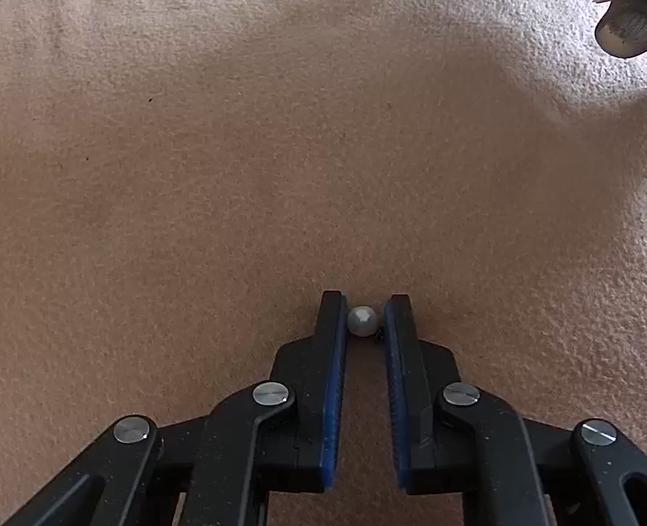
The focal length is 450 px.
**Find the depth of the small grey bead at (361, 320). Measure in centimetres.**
12.2

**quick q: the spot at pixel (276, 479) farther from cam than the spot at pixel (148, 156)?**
nope

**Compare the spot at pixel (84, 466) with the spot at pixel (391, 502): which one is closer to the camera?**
spot at pixel (84, 466)

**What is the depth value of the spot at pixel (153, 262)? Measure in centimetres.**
13.0

